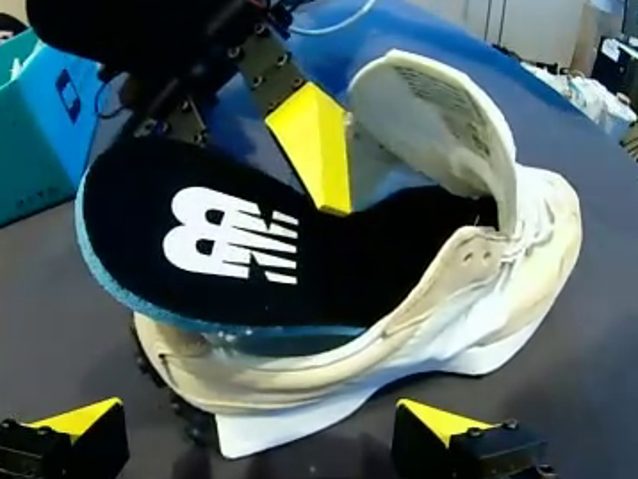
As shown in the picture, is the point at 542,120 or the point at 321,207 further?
the point at 542,120

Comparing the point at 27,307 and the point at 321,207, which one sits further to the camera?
the point at 27,307

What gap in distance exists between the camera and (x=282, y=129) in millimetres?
119

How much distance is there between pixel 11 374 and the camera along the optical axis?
0.193m

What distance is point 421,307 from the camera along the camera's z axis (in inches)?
4.98

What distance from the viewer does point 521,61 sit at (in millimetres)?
1984

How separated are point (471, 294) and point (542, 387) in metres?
0.121

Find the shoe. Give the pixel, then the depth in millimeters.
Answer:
(444,291), 128 millimeters

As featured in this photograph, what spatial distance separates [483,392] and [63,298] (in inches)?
11.87

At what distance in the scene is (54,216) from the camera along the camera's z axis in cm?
30.0

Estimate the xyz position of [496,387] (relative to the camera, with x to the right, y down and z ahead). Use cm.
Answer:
(10.9, 8.5, 19.6)

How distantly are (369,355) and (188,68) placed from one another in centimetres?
13.8

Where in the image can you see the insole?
(230, 246)

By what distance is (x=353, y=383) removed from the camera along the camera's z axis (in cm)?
14.6

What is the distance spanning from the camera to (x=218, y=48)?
138 mm

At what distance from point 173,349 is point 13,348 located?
8.08 inches

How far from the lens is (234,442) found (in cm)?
16.6

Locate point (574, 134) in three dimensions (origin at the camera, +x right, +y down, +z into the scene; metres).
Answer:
(0.324, -0.133, 0.379)

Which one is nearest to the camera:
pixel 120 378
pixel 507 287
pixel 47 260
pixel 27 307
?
pixel 507 287
